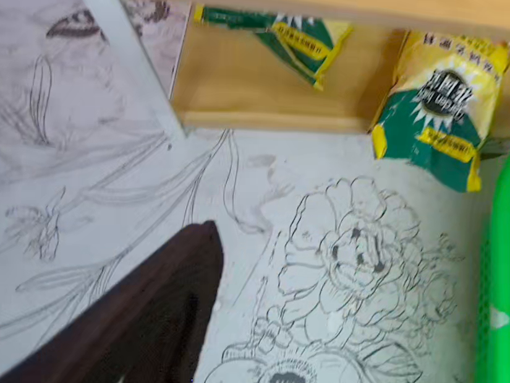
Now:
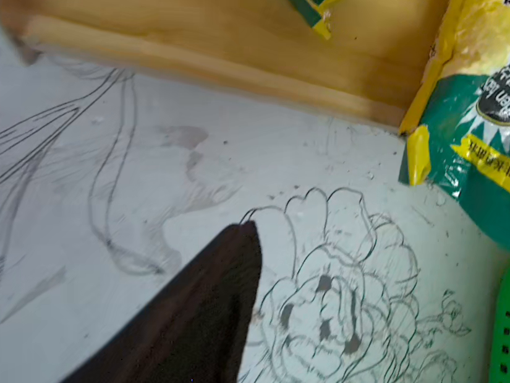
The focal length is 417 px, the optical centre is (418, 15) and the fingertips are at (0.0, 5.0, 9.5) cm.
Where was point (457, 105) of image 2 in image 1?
[400, 109]
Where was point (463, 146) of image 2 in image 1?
[424, 135]
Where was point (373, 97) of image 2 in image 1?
[361, 116]
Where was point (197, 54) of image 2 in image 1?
[260, 113]
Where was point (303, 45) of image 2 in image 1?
[315, 96]
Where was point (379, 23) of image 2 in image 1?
[359, 73]
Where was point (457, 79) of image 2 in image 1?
[396, 94]
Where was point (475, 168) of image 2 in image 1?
[433, 147]
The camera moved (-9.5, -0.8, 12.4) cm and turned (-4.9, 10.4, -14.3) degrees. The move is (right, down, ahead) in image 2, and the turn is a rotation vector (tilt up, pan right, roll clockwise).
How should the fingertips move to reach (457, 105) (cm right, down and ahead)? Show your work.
In image 1: (400, 109)
Lens distortion: small
Corrected for the turn = (400, 109) rotated by (4.9, -10.4, 14.3) degrees = (305, 58)
Parallax in x = 305 - 457 = -152 px
Pixels from centre = 305 - 418 = -113 px
Depth = (focal length * move right - pixels from centre * move ahead) / parallax = (417 * (-9.5) - (-113) * 12.4) / (-152) = (-3961.5 - (-1401.2)) / (-152) = -2560.3 / (-152) = 16.8 cm
Right of the camera ≈ 1.6 cm
Down from the camera ≈ 3.4 cm
Offset = (right, down, depth) - fingertips = (1.6, 3.4, 16.8) - (0.0, 5.0, 9.5) = (1.6, -1.6, 7.3) cm
Is that point where the fingertips would close? no
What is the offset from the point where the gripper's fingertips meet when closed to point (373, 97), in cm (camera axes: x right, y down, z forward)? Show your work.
In image 1: (361, 116)
Lens distortion: small
Corrected for the turn = (361, 116) rotated by (4.9, -10.4, 14.3) degrees = (263, 56)
Parallax in x = 263 - 373 = -110 px
Pixels from centre = 263 - 418 = -155 px
Depth = (focal length * move right - pixels from centre * move ahead) / parallax = (417 * (-9.5) - (-155) * 12.4) / (-110) = (-3961.5 - (-1922)) / (-110) = -2039.5 / (-110) = 18.5 cm
Right of the camera ≈ -2.0 cm
Down from the camera ≈ 3.4 cm
Offset = (right, down, depth) - fingertips = (-2.0, 3.4, 18.5) - (0.0, 5.0, 9.5) = (-2.0, -1.6, 9.0) cm
Is that point where the fingertips would close? no
